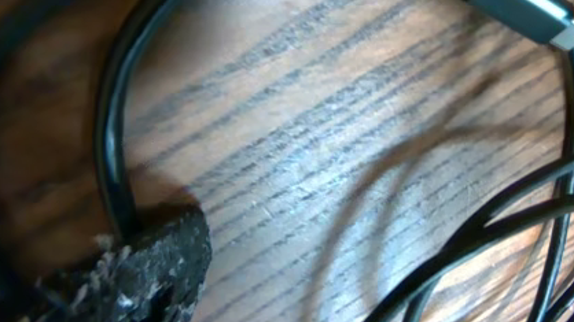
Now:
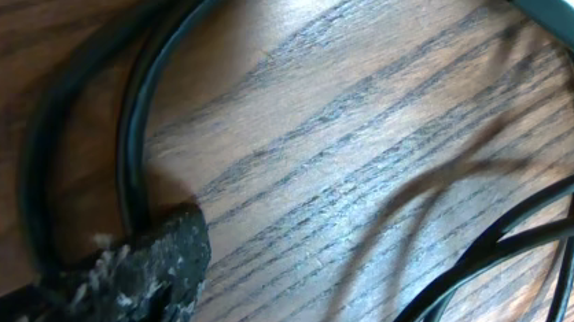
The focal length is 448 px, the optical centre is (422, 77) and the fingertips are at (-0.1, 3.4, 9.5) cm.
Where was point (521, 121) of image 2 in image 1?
[499, 83]
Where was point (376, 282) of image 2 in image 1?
[355, 258]
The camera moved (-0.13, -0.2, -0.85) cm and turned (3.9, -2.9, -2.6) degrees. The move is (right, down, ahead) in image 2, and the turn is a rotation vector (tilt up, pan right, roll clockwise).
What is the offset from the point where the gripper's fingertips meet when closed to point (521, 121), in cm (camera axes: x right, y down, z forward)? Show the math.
Same point in image 1: (499, 83)
Lens distortion: small
Corrected for the turn = (499, 83) rotated by (-3.9, 2.9, 2.6) degrees = (522, 118)
Parallax in y = 118 - 121 = -3 px, too small to triangulate
Depth by eye ≈ 12.4 cm
Right of the camera = (x - centre x) × depth / focal length = (521 - 422) × 12.4 / 448 = 2.7 cm
Down from the camera = (y - centre y) × depth / focal length = (121 - 77) × 12.4 / 448 = 1.2 cm
From the fingertips = (right, down, depth) - fingertips = (2.7, 1.2, 12.4) - (-0.1, 3.4, 9.5) = (2.8, -2.2, 2.9) cm
Between the fingers? no
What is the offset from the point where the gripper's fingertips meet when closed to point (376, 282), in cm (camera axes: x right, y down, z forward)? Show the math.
Same point in image 1: (355, 258)
Lens distortion: small
Corrected for the turn = (355, 258) rotated by (-3.9, 2.9, 2.6) degrees = (367, 290)
Parallax in x = 367 - 376 = -9 px, too small to triangulate
Depth by eye ≈ 12.1 cm
Right of the camera = (x - centre x) × depth / focal length = (376 - 422) × 12.1 / 448 = -1.2 cm
Down from the camera = (y - centre y) × depth / focal length = (282 - 77) × 12.1 / 448 = 5.5 cm
From the fingertips = (right, down, depth) - fingertips = (-1.2, 5.5, 12.1) - (-0.1, 3.4, 9.5) = (-1.1, 2.1, 2.6) cm
Between the fingers? no
